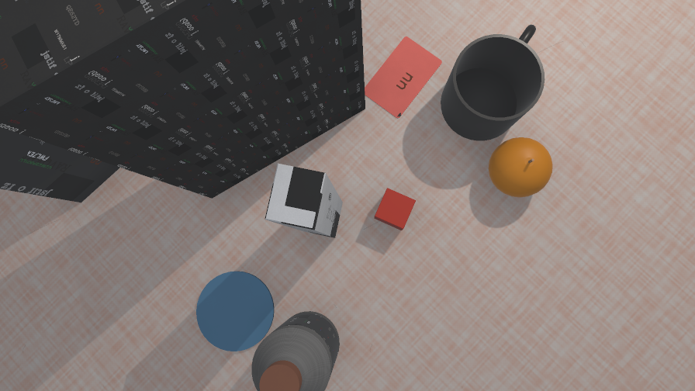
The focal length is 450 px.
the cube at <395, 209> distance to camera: 18.5 inches.
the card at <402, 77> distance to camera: 20.5 inches.
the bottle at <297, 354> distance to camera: 14.2 inches.
